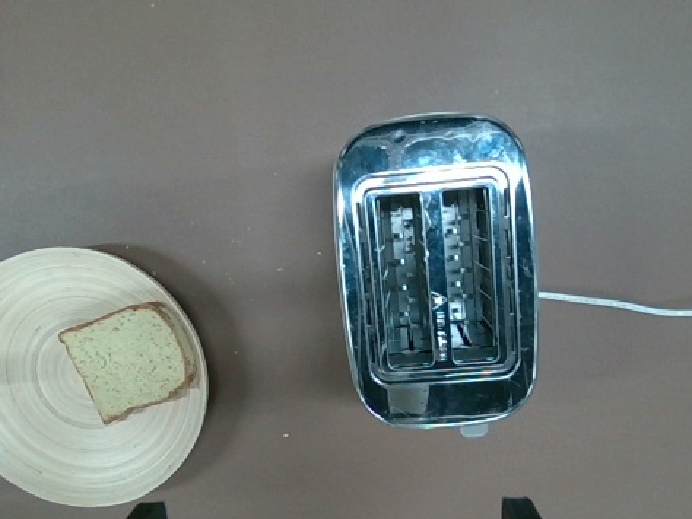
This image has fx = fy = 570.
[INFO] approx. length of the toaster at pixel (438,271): 10 inches
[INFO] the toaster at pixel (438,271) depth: 18 inches
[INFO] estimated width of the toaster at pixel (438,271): 6 inches
